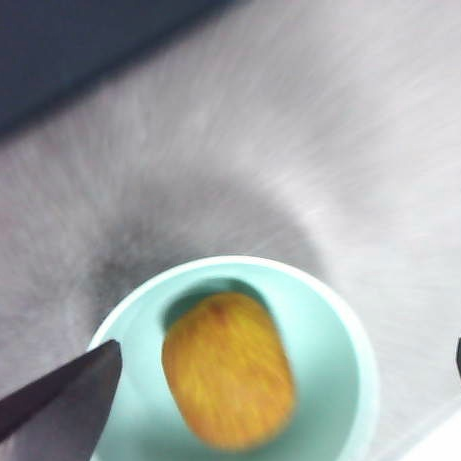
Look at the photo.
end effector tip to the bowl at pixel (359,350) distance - 3.8 in
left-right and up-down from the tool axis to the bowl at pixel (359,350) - right: 1.2 in, down: 2.0 in
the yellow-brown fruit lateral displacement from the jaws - left: 1.1 in
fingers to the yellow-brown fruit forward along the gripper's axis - 2.6 in
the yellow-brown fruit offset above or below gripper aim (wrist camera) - down: 2.2 in
